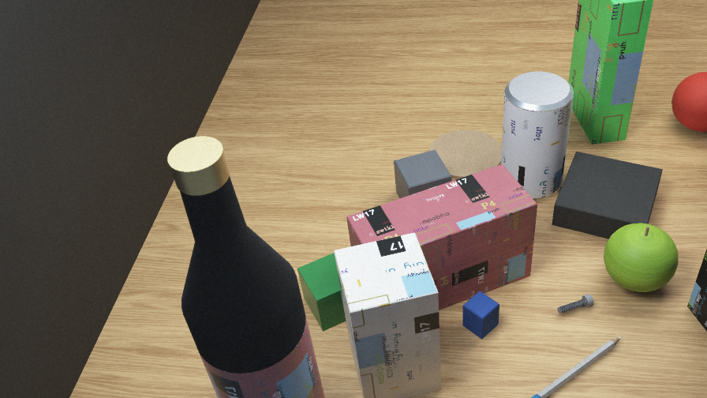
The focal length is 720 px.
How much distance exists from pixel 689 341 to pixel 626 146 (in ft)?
0.876

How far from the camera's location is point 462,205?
2.066ft

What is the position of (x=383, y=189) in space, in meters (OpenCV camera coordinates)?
(0.034, -0.011, 0.800)

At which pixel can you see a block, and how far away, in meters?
[323,291], 0.640 meters

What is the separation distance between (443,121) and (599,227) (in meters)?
0.251

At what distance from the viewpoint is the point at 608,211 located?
27.51 inches

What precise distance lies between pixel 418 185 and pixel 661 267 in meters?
0.240

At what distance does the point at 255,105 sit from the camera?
37.25 inches

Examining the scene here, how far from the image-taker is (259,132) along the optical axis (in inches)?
35.49

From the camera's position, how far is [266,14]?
1128 mm

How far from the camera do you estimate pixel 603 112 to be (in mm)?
789

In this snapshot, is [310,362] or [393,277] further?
[393,277]

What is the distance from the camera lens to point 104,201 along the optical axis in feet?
2.267

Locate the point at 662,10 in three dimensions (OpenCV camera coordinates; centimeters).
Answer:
(43.9, -26.7, 101.8)

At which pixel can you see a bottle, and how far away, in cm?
(239,289), 42.6 cm

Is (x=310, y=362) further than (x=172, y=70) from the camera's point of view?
No

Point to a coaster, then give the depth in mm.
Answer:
[467,152], 826 mm

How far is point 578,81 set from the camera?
2.732 ft

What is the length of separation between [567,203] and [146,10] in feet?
1.591
